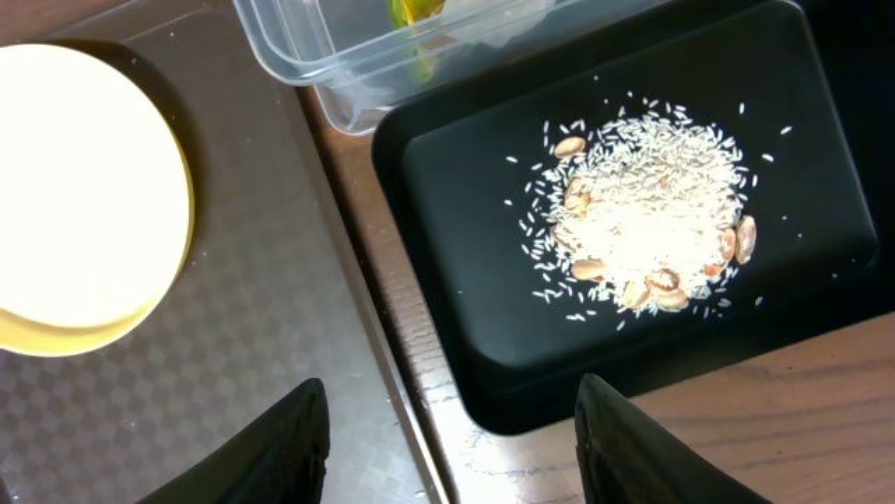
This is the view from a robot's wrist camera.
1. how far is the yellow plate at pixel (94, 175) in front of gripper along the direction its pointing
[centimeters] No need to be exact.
Still 21 centimeters.
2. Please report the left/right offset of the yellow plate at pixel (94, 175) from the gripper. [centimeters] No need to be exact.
About 22 centimeters to the left, I think.
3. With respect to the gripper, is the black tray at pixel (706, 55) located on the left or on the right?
From what I can see, right.
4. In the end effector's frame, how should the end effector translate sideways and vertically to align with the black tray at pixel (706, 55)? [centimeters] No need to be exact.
It's 15 centimeters to the right and 7 centimeters up in the gripper's frame.
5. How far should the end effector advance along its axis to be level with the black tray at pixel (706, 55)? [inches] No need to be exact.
8 inches more.
